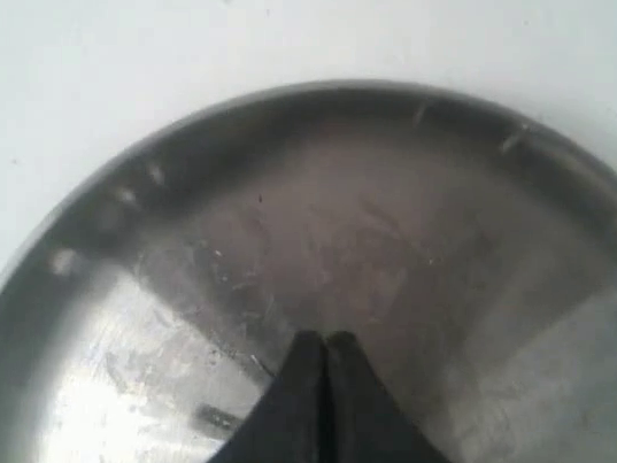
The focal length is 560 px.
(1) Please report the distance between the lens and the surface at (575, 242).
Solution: 18.8 centimetres
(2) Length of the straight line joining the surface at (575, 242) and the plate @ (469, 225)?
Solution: 3.5 centimetres
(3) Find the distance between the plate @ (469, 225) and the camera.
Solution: 18.8 centimetres
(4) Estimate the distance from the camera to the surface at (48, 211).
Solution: 19.5 centimetres
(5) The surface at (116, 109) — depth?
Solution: 20.2 centimetres
